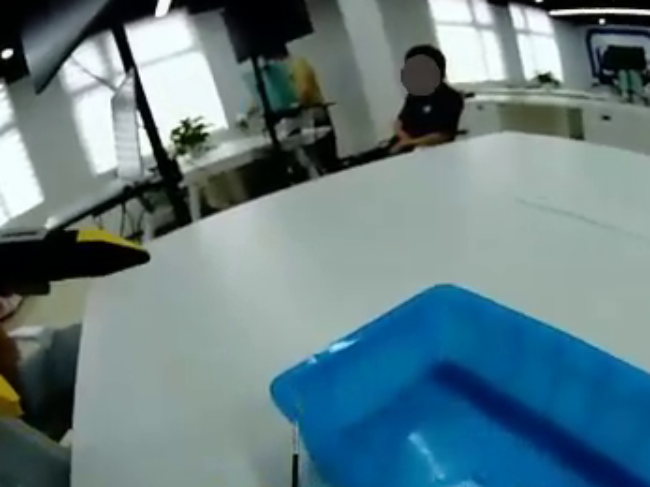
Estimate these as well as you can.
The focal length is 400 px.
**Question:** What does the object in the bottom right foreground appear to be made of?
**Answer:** Shiny blue plastic

**Question:** Tell me the distance between the camera and the point at column 177, row 319. Use centimeters.
**Answer:** 37.2

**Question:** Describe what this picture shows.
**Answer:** A tilted view of a bright office-like room shows an empty blue tray on a large white table, a black and yellow gripper tip at the left, and a person in dark clothes seated beyond the table near windows and plants.

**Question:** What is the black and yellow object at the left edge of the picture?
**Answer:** It looks like the tip of a gripper jaw, dark with a yellow section and tapering to a blunt point.

**Question:** How far is the spot @ column 435, row 465 from where the picture was taken? Use centimeters.
**Answer:** 16.4

**Question:** How far back from the lens is the point at column 55, row 133? Use centimeters.
**Answer:** 321.6

